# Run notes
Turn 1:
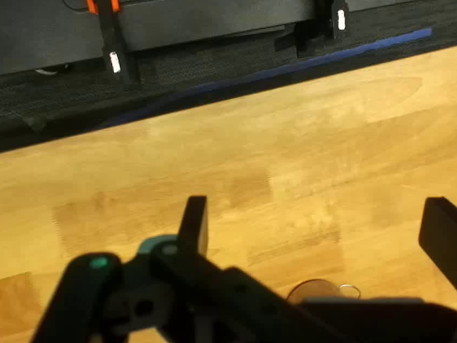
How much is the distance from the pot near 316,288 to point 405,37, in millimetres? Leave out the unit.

1152

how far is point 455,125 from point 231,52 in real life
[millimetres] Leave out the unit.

893

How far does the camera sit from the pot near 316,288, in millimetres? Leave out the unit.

541

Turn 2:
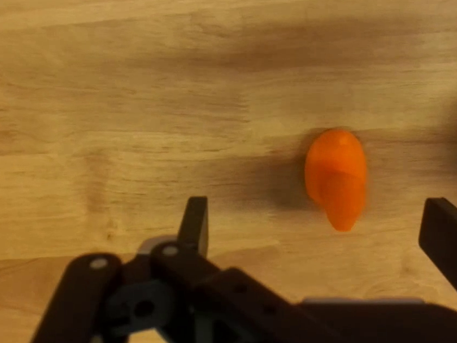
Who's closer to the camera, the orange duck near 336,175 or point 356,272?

orange duck near 336,175

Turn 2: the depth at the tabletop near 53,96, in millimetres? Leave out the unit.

251

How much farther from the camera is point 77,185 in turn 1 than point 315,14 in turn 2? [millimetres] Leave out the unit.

266

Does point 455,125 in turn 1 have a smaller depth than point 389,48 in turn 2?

no

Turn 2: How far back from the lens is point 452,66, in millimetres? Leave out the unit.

225

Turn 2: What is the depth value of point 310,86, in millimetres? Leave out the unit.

235

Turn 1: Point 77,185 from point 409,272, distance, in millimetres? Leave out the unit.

465

